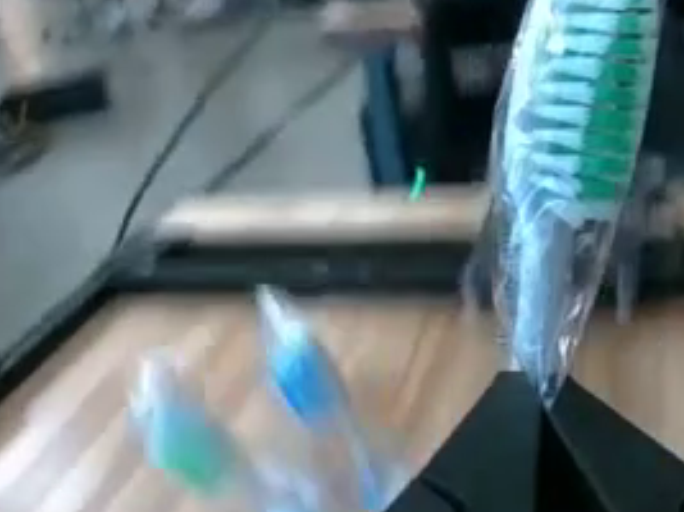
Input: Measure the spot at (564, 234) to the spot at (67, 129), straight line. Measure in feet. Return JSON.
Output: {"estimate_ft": 15.2}
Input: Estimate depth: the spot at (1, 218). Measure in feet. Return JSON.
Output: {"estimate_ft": 11.5}
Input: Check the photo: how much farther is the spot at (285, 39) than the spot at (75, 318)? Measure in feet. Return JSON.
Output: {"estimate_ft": 14.7}
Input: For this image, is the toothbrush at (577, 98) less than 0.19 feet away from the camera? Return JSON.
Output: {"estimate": false}
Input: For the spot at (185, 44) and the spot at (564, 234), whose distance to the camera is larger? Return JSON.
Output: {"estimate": "spot at (185, 44)"}
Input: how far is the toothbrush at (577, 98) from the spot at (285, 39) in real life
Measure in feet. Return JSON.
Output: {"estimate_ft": 17.1}
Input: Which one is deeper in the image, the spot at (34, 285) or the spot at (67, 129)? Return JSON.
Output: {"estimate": "spot at (67, 129)"}
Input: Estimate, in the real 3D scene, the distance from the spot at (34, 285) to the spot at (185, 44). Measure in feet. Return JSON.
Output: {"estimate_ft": 9.2}
